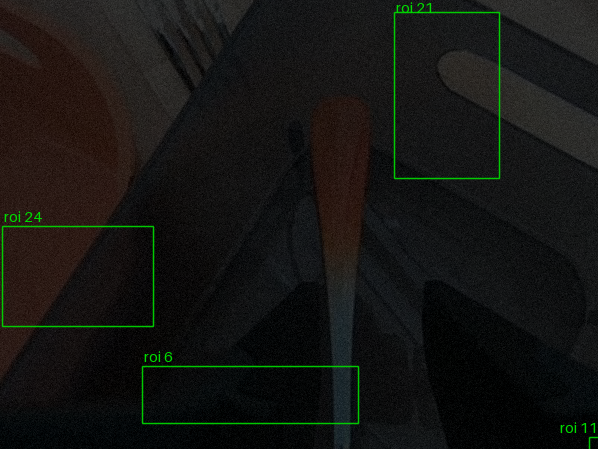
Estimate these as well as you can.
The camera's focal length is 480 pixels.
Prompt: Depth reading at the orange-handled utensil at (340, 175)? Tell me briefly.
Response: It's about 0.148 m away.

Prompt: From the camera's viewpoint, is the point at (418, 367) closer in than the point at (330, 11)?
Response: No

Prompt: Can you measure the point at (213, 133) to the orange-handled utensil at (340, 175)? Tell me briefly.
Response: Estimated: 0.045 m.

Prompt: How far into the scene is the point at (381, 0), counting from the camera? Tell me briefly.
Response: The depth is 0.114 m.

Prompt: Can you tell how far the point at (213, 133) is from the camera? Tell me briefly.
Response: The point at (213, 133) sits about 0.118 m away.

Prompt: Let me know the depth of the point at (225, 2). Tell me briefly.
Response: 0.198 m or so.

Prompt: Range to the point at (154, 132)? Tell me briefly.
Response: About 0.187 m.

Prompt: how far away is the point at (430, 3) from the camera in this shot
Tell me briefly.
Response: Close to 0.110 m.

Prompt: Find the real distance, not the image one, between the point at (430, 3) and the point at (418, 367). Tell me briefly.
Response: Best guess: 0.110 m.

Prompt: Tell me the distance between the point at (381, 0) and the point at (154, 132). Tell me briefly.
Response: It's about 0.105 m.

